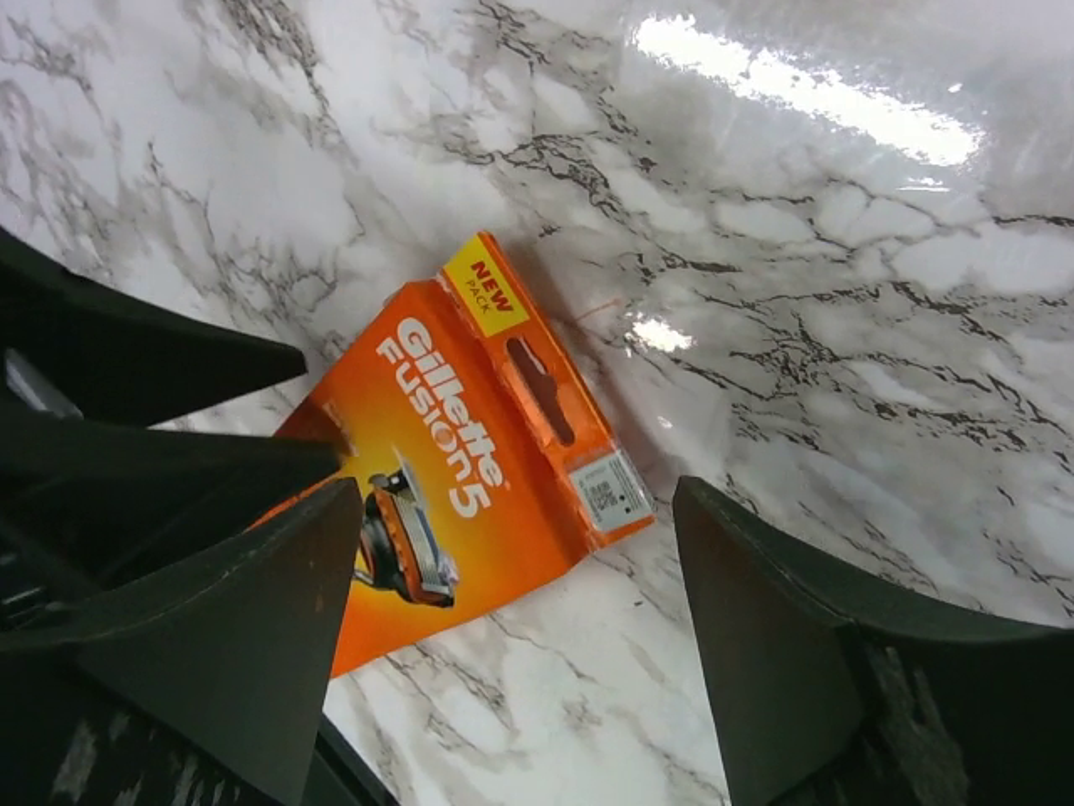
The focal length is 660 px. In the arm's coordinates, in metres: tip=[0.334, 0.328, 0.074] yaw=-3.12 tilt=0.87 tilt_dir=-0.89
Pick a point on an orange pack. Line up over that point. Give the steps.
Orange pack: at (487, 460)
Going straight down, the gripper lands at: (611, 448)
Error right in the image ≈ -0.038 m
Error up in the image ≈ -0.008 m
Image right, in the arm's axes = (cos(yaw), sin(yaw)) = (cos(-3.12), sin(-3.12)) = (-1.000, -0.022)
Image up, in the arm's axes = (-sin(yaw), cos(yaw)) = (0.022, -1.000)
Move = error right × image right + error up × image up = -0.038 × (-1.000, -0.022) + (-0.008) × (0.022, -1.000) = (0.038, 0.009) m
Target = tip + move = (0.334, 0.328) + (0.038, 0.009) = (0.372, 0.337) m
Distance to move = √(0.038² + 0.009²) = 0.039 m
Lined up before the move (within 0.02 m)? 0.039 ≥ 0.02, so no
